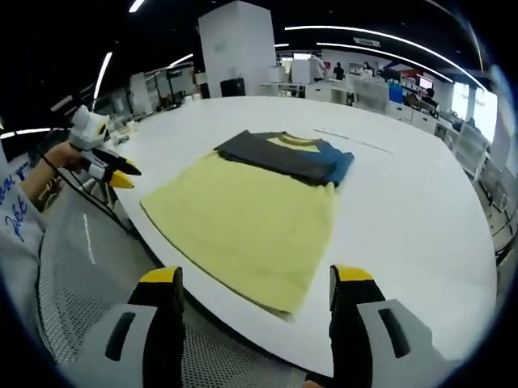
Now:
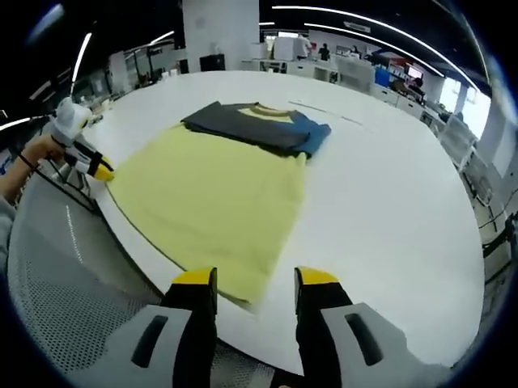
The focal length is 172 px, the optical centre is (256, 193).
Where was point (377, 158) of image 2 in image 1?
[396, 182]
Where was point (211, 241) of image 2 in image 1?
[254, 262]
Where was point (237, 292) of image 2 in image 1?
[277, 305]
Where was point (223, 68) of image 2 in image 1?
[244, 92]
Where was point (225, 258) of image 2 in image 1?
[265, 276]
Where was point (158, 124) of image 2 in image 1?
[190, 150]
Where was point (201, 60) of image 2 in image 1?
[222, 84]
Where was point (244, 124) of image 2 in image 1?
[275, 154]
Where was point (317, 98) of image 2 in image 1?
[338, 124]
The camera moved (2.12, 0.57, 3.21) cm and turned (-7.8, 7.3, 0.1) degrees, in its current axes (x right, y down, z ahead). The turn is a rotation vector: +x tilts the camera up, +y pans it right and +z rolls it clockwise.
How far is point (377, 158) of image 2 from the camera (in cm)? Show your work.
Match in image 1: (396, 182)
Lens distortion: too large to triangulate
Depth by eye ≈ 29.4 cm
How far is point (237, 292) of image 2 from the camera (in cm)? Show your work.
Match in image 1: (277, 305)
Lens distortion: too large to triangulate
Depth by eye ≈ 14.7 cm
